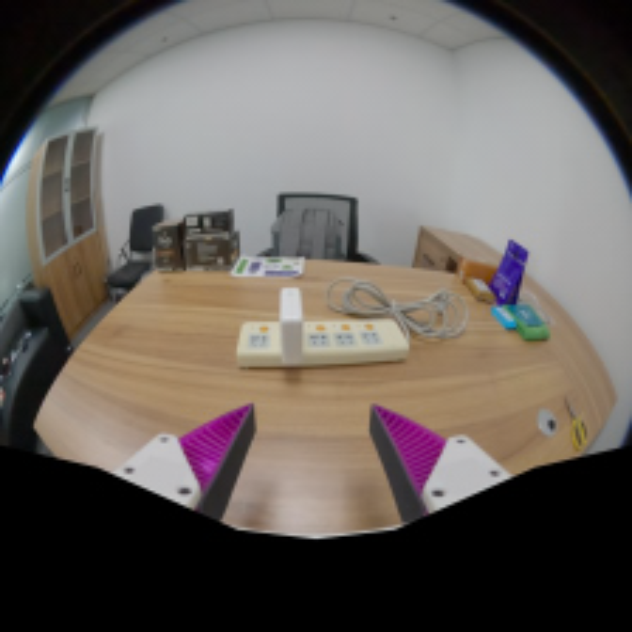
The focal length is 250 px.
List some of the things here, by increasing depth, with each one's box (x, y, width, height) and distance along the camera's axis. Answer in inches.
- white plug adapter: [279, 288, 23, 79], 12.6 in
- white power strip: [237, 322, 172, 45], 14.2 in
- coiled white cable: [327, 276, 141, 65], 20.2 in
- purple snack bag: [491, 240, 37, 65], 21.9 in
- black cardboard box: [183, 209, 51, 28], 22.3 in
- black cardboard box: [152, 220, 34, 51], 22.4 in
- black cardboard box: [183, 231, 57, 40], 23.9 in
- gray backpack: [271, 209, 76, 51], 41.8 in
- wooden cabinet: [412, 226, 87, 48], 43.9 in
- black office chair: [260, 192, 118, 73], 46.5 in
- black office chair: [107, 206, 57, 96], 59.9 in

